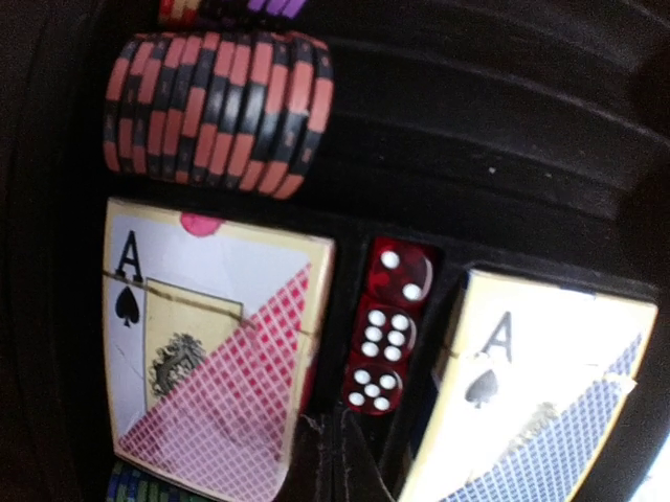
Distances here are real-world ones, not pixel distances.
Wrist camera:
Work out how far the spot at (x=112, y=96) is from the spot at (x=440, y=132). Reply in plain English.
The segment joining the spot at (x=112, y=96) and the spot at (x=440, y=132) has a length of 85 millimeters.

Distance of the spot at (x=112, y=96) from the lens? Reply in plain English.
The estimated depth of the spot at (x=112, y=96) from the camera is 65 millimeters.

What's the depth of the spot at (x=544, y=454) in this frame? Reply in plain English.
From the lens, the spot at (x=544, y=454) is about 82 millimeters away.

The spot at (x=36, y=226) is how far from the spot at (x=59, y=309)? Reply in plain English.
Going straight from the spot at (x=59, y=309) to the spot at (x=36, y=226) covers 24 millimeters.

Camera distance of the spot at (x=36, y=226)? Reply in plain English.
The distance from the camera to the spot at (x=36, y=226) is 76 millimeters.

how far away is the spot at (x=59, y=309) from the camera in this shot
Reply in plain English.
The spot at (x=59, y=309) lies at roughly 80 millimeters from the camera.

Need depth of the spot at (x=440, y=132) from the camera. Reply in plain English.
The estimated depth of the spot at (x=440, y=132) from the camera is 93 millimeters.

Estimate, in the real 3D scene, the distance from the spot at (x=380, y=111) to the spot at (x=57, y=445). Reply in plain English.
The distance of the spot at (x=380, y=111) from the spot at (x=57, y=445) is about 152 millimeters.

